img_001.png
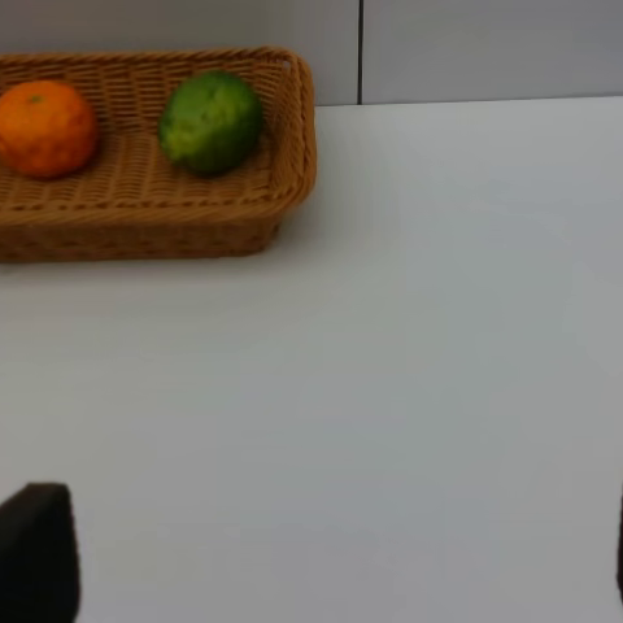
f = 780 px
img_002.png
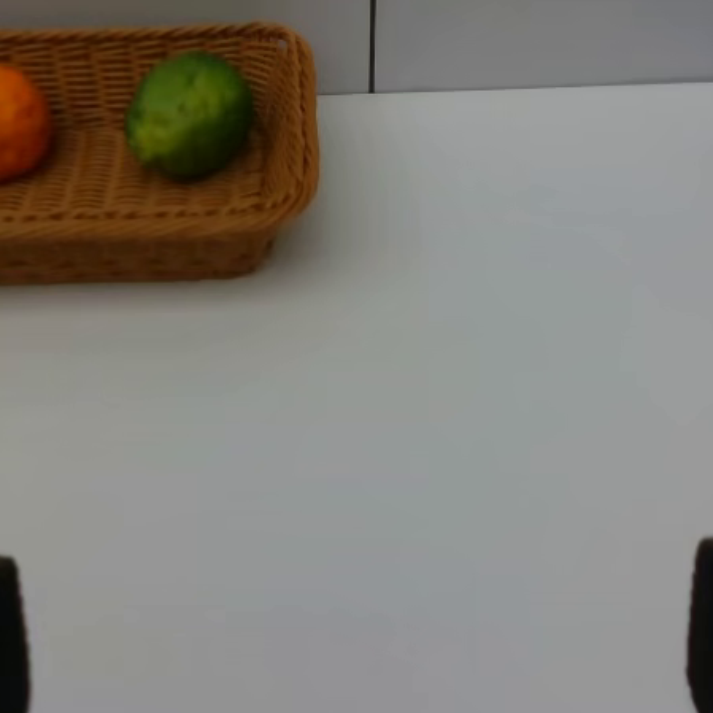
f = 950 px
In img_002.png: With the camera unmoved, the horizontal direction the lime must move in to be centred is right.
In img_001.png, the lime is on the left.
